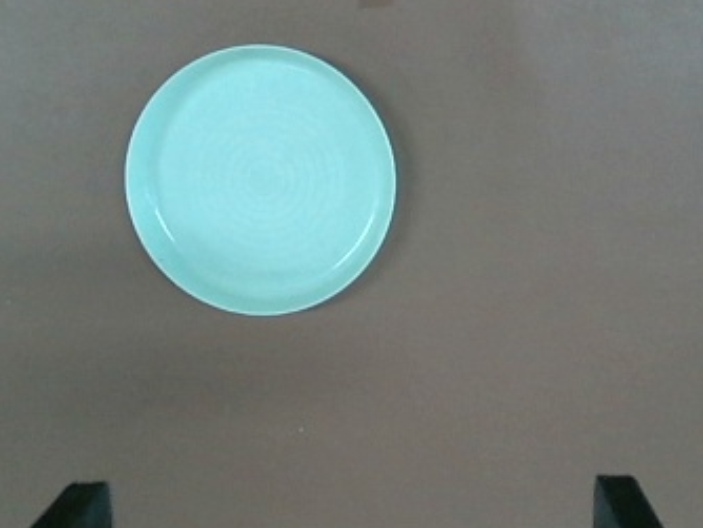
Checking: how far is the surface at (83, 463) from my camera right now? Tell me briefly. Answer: The camera is separated from the surface at (83, 463) by 24.6 in.
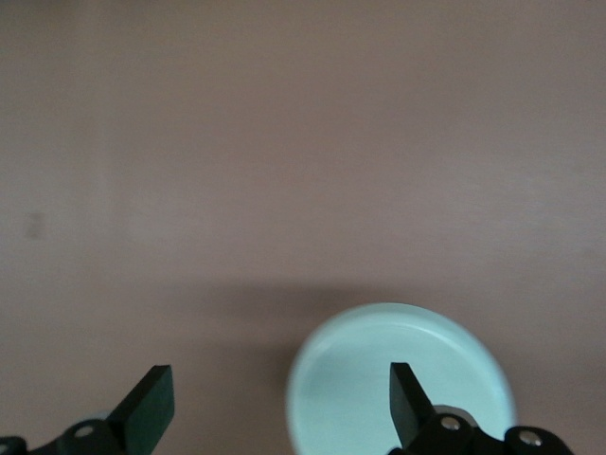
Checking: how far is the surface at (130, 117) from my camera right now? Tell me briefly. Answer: The camera is separated from the surface at (130, 117) by 15.3 in.
